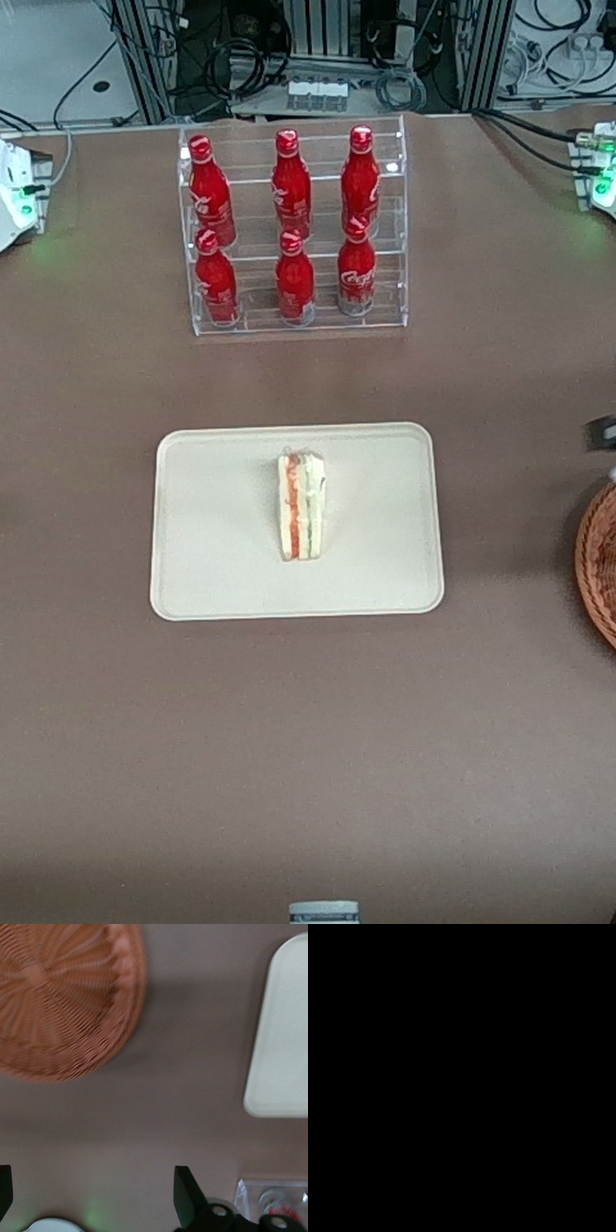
Tell me the sideways offset of the tray seen at (302, 1035) relative to the end effector. 280 millimeters to the right
how far is the tray seen at (302, 1035) in front of gripper along the direction its pointing 242 millimeters
Tell me the up/down offset of the tray seen at (302, 1035) relative to the end effector's line of sight in the wrist image. 79 millimeters up
